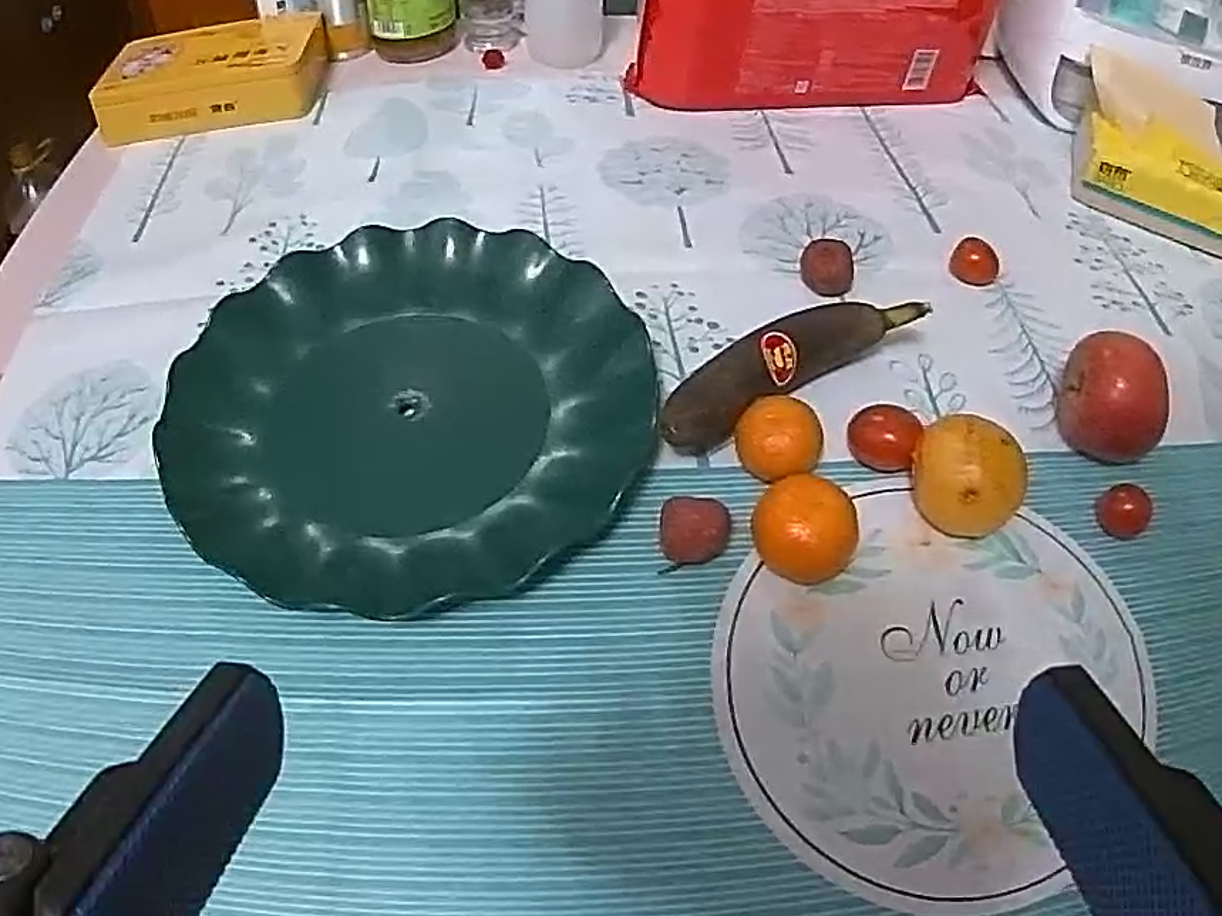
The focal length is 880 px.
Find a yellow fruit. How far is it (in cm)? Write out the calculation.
Location: (970, 471)
Edges: (954, 536), (983, 418)
Span in the image = sqrt((983 - 954)^2 + (536 - 418)^2) = 122 px
Physical span: about 5.3 cm
Distance = focal length * physical span / span in the image = 880 * 5.3 / 122 = 38.2 cm
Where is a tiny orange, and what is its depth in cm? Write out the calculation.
Location: (781, 440)
Edges: (734, 438), (822, 438)
Span in the image = 822 - 734 = 88 px
Physical span: about 4.0 cm
Distance = focal length * physical span / span in the image = 880 * 4.0 / 88 = 40.0 cm
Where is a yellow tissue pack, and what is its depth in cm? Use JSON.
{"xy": [1153, 164], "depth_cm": 53.3}
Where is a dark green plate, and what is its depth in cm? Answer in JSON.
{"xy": [410, 420], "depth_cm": 40.9}
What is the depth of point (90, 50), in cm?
161.9
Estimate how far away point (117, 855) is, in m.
0.07
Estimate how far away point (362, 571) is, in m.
0.34
